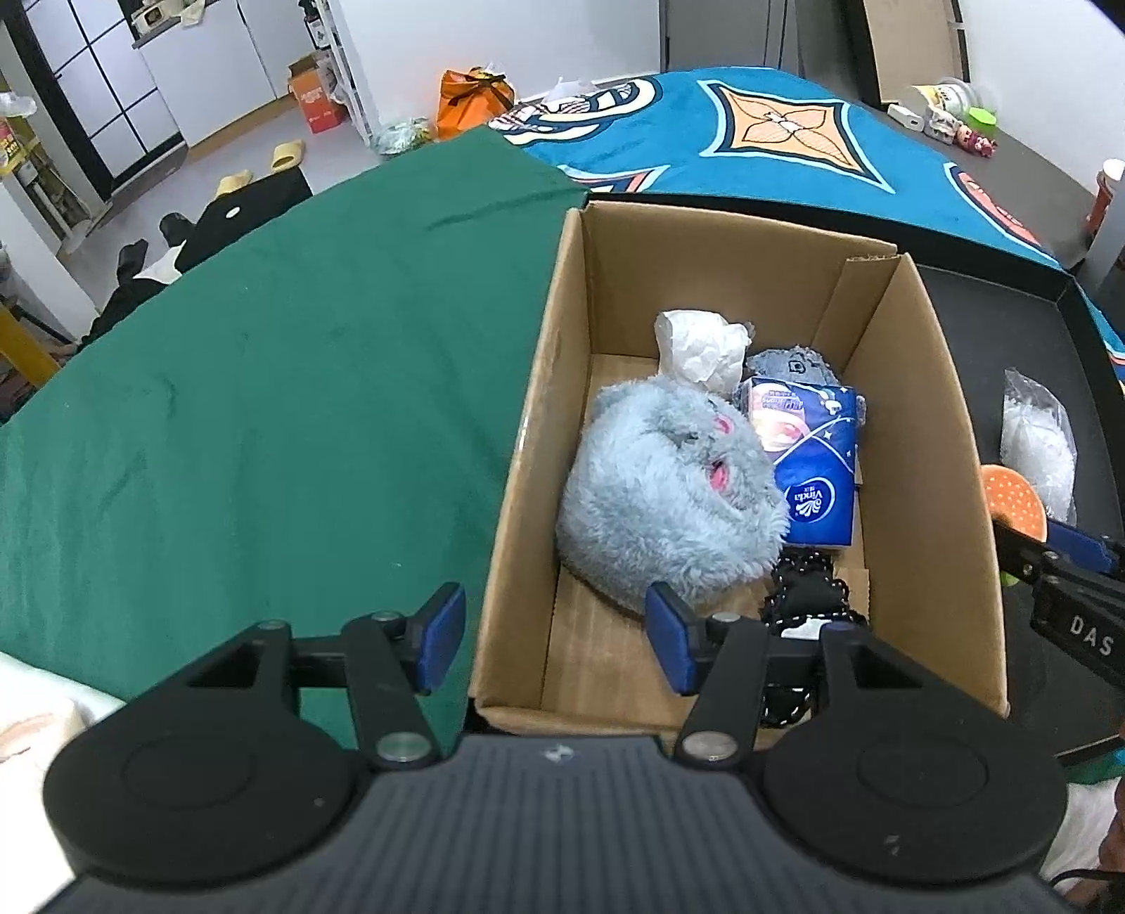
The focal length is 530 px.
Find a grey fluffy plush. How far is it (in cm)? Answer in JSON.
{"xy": [642, 515], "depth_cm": 15.1}
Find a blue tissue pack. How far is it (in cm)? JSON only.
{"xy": [802, 423], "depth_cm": 19.0}
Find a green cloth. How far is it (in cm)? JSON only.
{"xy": [290, 439], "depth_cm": 28.4}
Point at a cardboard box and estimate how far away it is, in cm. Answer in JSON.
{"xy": [564, 661], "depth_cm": 19.2}
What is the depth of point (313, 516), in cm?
25.7
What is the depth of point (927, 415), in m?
0.155
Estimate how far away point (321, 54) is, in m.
1.218
